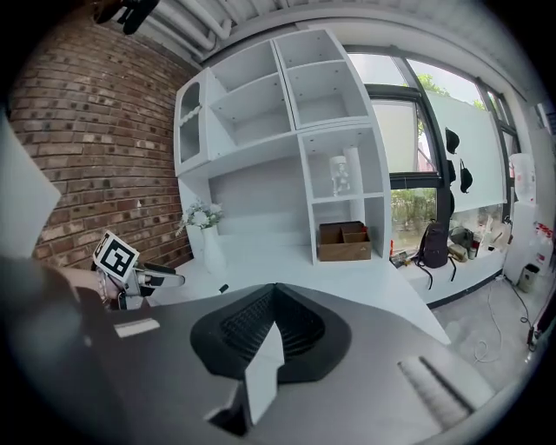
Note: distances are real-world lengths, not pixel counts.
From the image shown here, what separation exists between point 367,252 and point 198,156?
2.792 feet

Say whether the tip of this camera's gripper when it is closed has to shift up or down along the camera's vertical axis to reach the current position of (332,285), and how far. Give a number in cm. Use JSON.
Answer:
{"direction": "down", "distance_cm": 14.5}

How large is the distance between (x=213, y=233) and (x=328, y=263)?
48.6 cm

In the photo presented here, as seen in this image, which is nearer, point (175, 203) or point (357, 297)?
point (357, 297)

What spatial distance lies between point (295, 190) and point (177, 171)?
0.71 m

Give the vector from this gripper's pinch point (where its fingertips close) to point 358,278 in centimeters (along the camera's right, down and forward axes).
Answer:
(26.3, 13.1, 24.8)

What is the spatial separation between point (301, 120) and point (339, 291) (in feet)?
2.65

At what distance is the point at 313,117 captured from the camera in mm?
596

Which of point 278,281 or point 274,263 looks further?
point 274,263

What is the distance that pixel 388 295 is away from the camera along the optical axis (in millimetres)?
250

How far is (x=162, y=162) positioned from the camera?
0.64 metres

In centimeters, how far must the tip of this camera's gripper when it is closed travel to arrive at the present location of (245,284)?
37.8

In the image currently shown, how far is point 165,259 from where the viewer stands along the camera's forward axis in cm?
64.2

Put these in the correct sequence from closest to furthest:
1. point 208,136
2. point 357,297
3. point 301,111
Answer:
point 357,297
point 208,136
point 301,111

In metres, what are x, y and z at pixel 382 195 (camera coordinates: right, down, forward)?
(0.359, -0.082, 0.372)

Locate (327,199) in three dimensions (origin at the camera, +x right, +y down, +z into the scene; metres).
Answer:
(0.176, -0.071, 0.434)

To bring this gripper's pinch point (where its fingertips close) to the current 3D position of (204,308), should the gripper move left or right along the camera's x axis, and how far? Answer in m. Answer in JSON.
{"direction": "left", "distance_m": 0.035}

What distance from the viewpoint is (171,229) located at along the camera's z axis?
0.71 meters

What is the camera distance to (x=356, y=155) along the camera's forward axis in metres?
0.60

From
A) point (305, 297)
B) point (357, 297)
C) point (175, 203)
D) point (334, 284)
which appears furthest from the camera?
point (175, 203)

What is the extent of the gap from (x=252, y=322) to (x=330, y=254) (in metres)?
0.46

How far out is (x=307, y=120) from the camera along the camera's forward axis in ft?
2.00

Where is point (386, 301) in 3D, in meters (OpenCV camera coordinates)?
(0.272, 0.202, 0.239)

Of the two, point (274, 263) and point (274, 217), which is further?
point (274, 217)

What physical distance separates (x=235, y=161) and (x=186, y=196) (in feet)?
1.24

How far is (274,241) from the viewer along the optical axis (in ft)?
2.54

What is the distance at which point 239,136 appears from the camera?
74.2 centimetres
